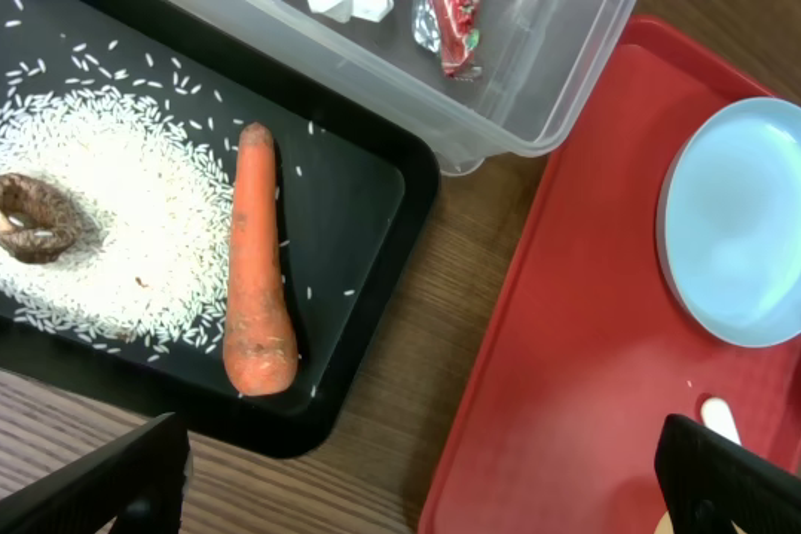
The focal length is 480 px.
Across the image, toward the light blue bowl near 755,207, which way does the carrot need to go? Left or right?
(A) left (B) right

(B) right

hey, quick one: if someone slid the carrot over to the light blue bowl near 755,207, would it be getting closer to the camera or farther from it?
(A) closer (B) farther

(B) farther

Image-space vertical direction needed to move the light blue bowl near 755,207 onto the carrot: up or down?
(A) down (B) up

(A) down

